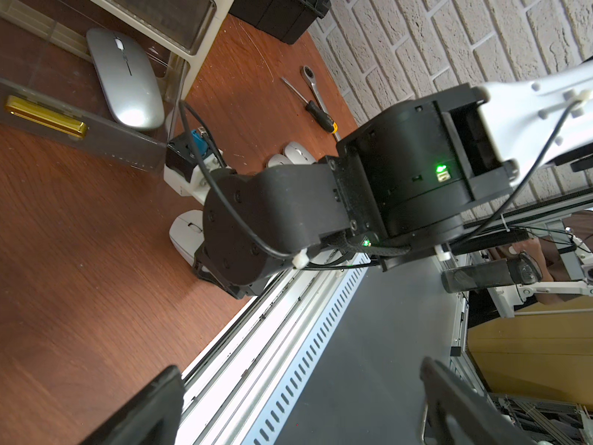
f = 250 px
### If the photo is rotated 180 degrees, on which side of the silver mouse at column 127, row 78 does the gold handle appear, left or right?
right

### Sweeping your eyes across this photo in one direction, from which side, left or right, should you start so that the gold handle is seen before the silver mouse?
left

